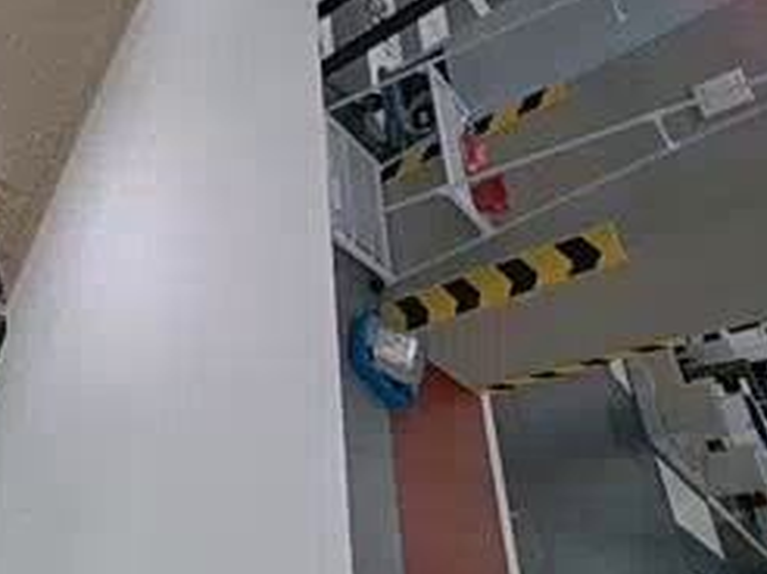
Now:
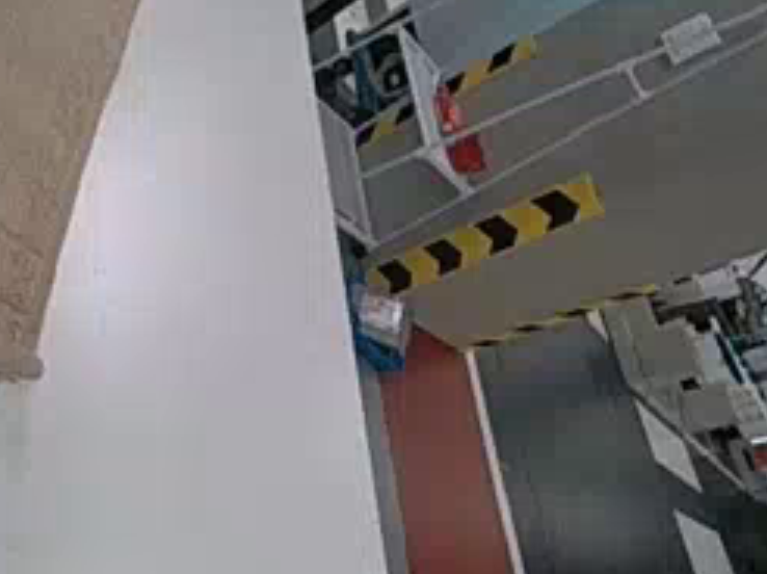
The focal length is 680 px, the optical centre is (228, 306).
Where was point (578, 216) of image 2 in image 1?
[600, 264]
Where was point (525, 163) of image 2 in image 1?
[549, 207]
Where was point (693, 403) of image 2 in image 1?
[718, 466]
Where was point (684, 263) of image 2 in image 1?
[708, 319]
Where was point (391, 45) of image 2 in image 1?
[421, 83]
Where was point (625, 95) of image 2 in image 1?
[653, 145]
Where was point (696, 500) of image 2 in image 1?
[718, 567]
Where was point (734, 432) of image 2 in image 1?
[761, 499]
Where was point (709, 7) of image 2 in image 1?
[742, 63]
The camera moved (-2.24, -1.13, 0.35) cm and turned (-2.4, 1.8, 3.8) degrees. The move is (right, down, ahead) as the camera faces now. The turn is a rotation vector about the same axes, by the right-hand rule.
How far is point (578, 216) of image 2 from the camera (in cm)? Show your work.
In image 1: (600, 264)
Lens distortion: small
Without the rotation = (600, 264) rotated by (2.4, -1.8, -3.8) degrees = (570, 213)
Shift in x = 570 - 578 = -8 px, too small to triangulate
Estimated depth ≈ 204.9 cm
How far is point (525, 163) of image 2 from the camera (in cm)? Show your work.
In image 1: (549, 207)
Lens distortion: small
Without the rotation = (549, 207) rotated by (2.4, -1.8, -3.8) degrees = (517, 159)
Shift in x = 517 - 525 = -8 px, too small to triangulate
Estimated depth ≈ 213.0 cm
